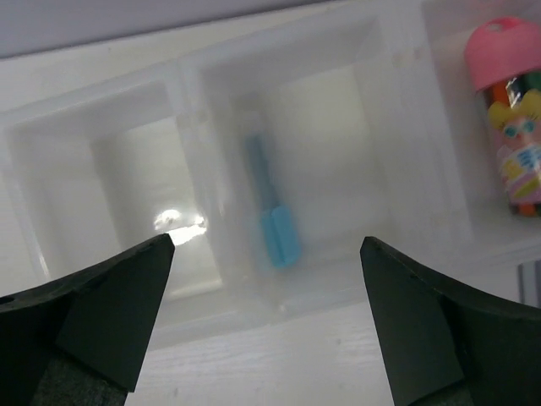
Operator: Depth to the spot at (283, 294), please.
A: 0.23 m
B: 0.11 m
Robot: A
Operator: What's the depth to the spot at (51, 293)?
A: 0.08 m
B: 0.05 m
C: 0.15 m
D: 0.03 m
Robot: A
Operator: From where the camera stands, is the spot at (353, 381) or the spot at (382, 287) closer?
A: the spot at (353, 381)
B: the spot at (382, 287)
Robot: B
